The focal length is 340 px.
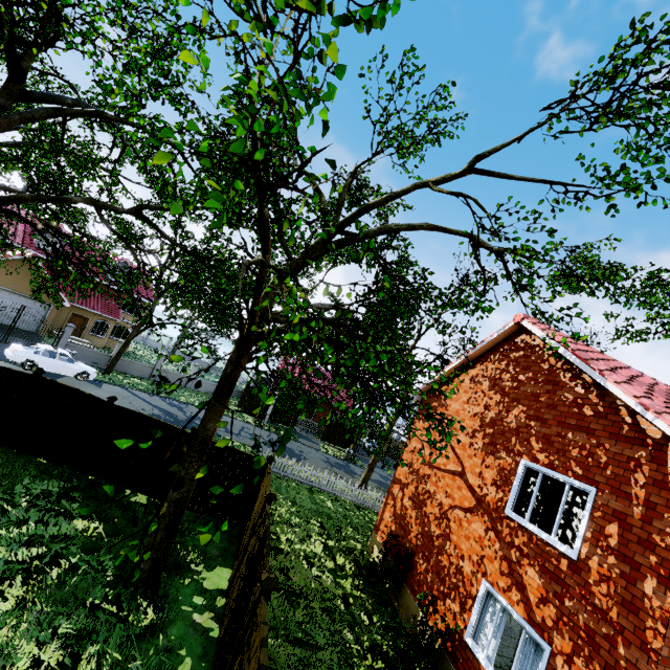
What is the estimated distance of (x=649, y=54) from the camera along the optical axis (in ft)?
19.8

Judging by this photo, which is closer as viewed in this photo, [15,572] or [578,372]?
[15,572]

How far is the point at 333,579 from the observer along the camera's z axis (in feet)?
35.6

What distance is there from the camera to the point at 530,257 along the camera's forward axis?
24.6 feet

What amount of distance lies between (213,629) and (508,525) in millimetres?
7075

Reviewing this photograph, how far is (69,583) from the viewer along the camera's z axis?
6.71 metres

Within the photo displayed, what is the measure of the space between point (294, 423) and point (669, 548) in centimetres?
3100

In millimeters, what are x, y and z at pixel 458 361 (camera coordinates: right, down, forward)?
(4707, 1022, 12820)

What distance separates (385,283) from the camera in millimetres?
3564

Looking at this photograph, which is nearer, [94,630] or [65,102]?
[94,630]

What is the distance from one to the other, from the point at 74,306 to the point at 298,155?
3704cm

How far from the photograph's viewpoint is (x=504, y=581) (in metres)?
7.58

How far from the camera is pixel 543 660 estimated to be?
243 inches

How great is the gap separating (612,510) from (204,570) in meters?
9.54

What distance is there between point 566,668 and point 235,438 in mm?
20489

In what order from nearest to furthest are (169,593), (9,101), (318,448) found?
(169,593) → (9,101) → (318,448)

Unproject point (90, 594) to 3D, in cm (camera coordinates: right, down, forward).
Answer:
(-486, 515, 666)

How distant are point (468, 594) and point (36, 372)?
14.2 meters

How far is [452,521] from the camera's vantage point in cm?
991

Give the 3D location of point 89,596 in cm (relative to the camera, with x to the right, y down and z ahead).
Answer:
(-478, 508, 652)

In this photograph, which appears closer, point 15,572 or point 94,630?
point 94,630

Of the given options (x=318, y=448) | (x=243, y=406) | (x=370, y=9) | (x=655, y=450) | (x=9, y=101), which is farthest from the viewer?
(x=243, y=406)

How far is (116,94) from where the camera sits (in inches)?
292
